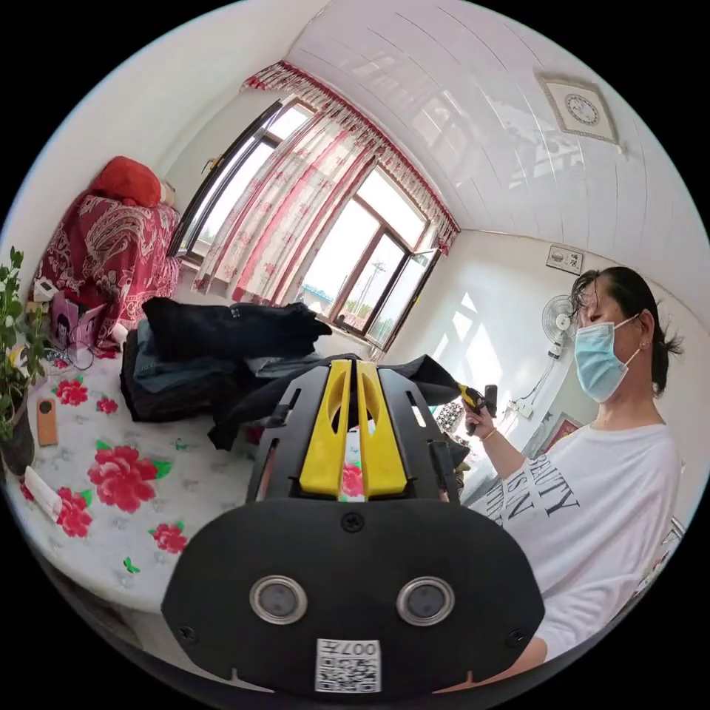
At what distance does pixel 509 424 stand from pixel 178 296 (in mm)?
3751

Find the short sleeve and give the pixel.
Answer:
[413, 373]

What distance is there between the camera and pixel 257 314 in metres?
0.743

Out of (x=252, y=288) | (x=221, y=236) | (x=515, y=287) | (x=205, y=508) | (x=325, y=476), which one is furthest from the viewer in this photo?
(x=515, y=287)

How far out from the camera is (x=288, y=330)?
2.681 feet

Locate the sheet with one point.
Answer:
(110, 518)

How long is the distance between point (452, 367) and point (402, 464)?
2.933 meters

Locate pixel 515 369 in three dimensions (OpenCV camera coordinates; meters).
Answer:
(1.905, 0.095, 2.092)

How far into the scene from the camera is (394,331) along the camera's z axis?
3.161 m

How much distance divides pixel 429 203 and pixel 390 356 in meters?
2.491

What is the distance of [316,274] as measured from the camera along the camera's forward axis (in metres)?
2.341

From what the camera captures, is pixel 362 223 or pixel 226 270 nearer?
pixel 226 270

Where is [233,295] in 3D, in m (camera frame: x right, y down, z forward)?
(-1.167, -0.621, 1.705)

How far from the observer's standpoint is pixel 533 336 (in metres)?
1.974

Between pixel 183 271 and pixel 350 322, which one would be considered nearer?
pixel 183 271

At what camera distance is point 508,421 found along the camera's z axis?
2.035 metres

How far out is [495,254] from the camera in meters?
2.441

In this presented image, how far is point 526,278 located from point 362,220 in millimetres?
2313

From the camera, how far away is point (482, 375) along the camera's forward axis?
7.849 feet
